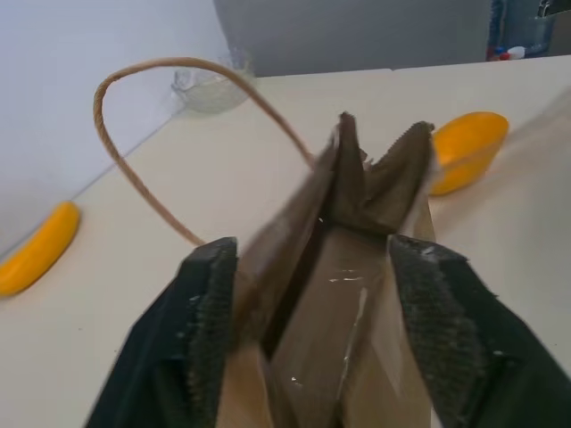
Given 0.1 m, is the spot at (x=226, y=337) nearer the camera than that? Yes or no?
Yes
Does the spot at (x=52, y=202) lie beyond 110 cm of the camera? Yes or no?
No
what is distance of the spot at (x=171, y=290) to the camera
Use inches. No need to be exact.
3 in or so.
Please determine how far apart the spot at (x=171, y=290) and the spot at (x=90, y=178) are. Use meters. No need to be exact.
0.63 m
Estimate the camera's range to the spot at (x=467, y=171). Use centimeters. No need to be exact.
Roughly 33 cm.
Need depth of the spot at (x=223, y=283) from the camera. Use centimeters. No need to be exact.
8 cm.
